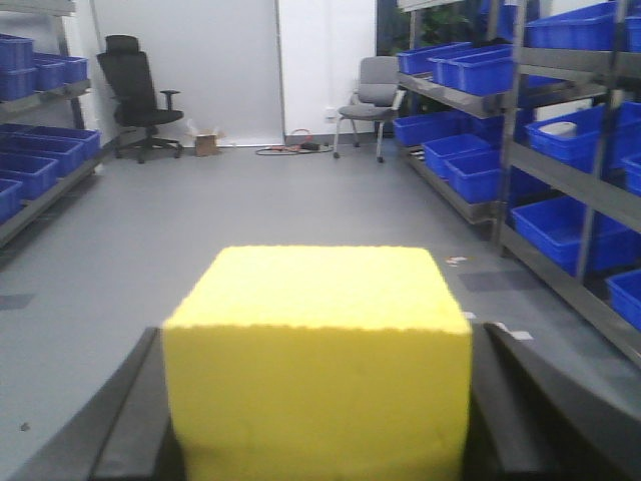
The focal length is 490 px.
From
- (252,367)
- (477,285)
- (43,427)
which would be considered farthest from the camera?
(477,285)

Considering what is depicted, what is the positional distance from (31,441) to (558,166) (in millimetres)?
1922

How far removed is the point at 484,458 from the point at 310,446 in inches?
1.16

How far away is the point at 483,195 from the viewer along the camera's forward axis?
265.5cm

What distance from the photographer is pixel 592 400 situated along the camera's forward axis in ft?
0.291

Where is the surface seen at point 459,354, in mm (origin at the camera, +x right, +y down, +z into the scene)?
(21, 20, 76)

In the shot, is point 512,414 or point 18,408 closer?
point 512,414

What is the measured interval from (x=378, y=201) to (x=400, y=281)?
10.853ft

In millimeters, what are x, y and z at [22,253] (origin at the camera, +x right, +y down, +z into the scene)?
(-1622, 158, 2728)

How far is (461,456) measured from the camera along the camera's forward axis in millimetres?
83

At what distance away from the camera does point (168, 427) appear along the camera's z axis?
0.104m

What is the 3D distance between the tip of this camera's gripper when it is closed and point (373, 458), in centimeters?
4.1

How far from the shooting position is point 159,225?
3.096 meters

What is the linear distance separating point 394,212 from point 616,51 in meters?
1.779

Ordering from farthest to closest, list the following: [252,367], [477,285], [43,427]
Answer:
[477,285], [43,427], [252,367]

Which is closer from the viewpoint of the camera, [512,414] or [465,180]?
[512,414]

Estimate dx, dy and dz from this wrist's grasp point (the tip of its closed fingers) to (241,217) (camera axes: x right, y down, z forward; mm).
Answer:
(-512, -71, 3127)

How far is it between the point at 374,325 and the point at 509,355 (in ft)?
0.150

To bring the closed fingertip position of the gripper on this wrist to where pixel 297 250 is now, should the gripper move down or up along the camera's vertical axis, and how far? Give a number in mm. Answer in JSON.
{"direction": "up", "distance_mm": 25}

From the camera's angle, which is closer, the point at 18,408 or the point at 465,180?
the point at 18,408

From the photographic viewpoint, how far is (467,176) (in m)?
2.626

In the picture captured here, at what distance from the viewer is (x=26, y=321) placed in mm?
2090

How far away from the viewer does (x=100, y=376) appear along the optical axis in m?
1.683

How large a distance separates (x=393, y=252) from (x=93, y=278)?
260.4 centimetres

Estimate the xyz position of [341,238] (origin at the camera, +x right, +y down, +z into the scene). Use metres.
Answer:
(0.123, 0.087, 2.890)

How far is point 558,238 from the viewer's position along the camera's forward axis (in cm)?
213.5

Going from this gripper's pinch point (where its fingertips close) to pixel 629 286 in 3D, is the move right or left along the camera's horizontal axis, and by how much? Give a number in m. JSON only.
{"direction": "right", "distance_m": 1.060}
